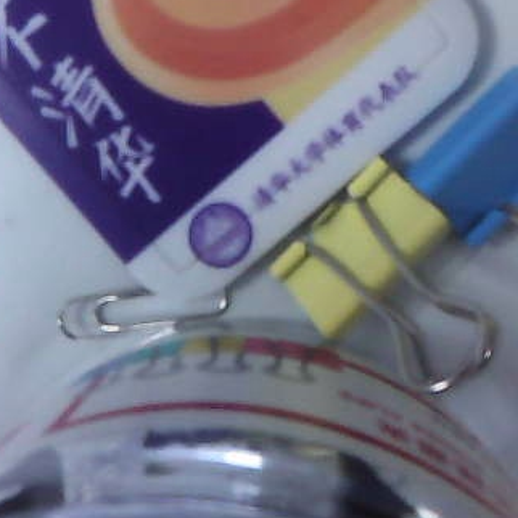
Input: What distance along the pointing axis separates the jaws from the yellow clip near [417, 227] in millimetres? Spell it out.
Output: thirty-two millimetres
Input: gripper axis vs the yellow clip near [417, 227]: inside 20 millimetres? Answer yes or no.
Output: no
